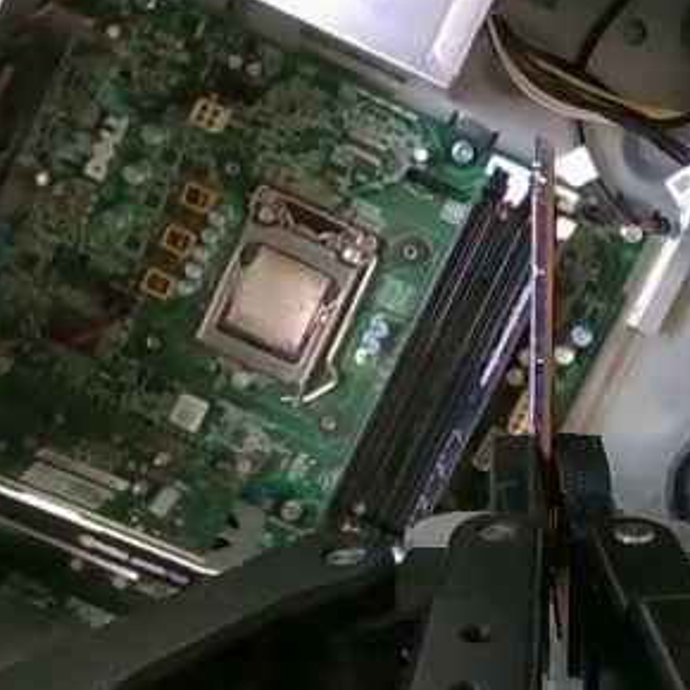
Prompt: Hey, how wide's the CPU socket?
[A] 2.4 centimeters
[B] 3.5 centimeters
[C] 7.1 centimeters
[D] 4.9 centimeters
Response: [D]

